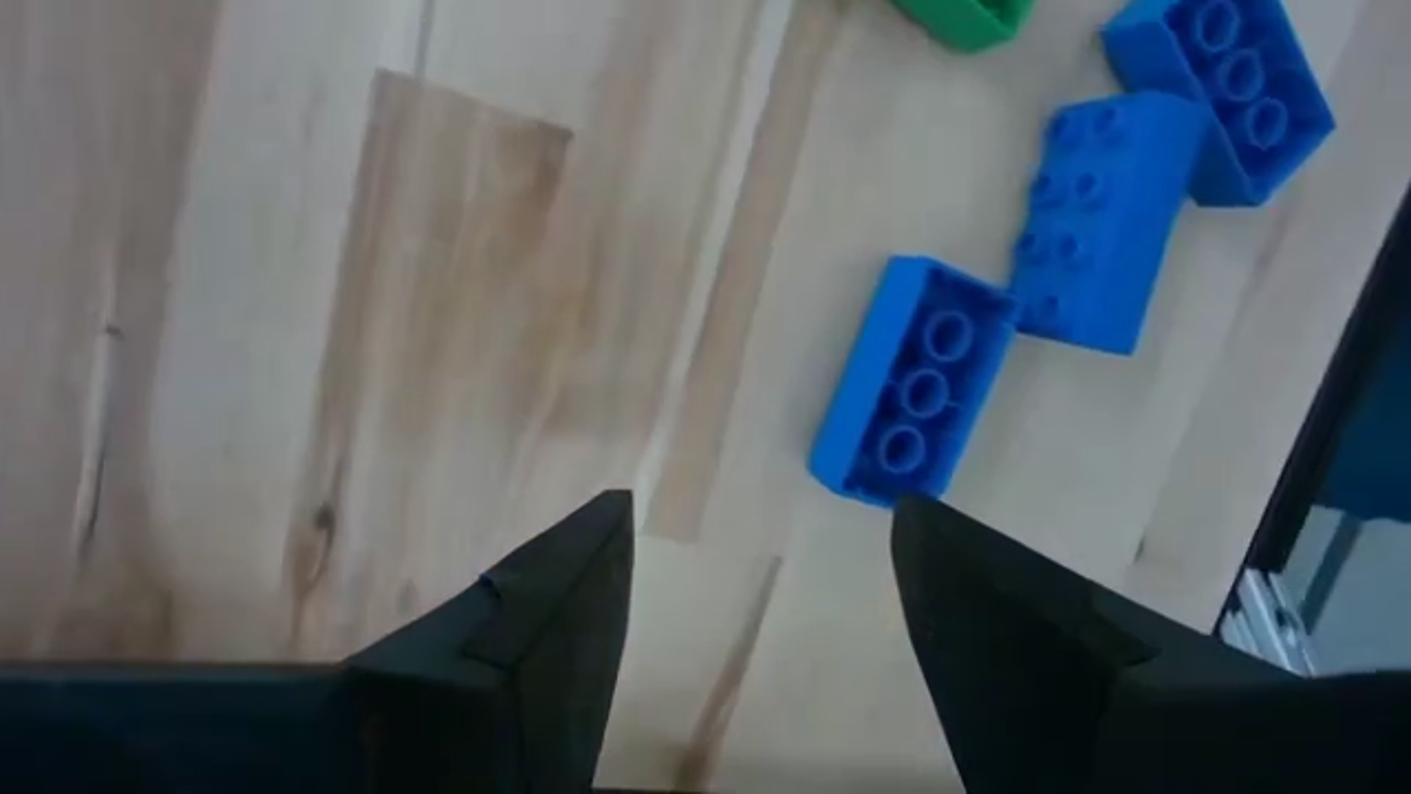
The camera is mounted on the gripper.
What's the biggest dimension of the blue block @ column 938, row 327, in inches? Just the number.
2.6
How far should the jaws open to grab the blue block @ column 938, row 327, in inches? Just the number.
1.5
From the camera, how far is the blue studded plastic brick @ column 1207, row 51, in inches? Just the number.
7.3
What distance is the blue block @ column 938, row 327 from the camera at, in inches? Just the number.
7.6
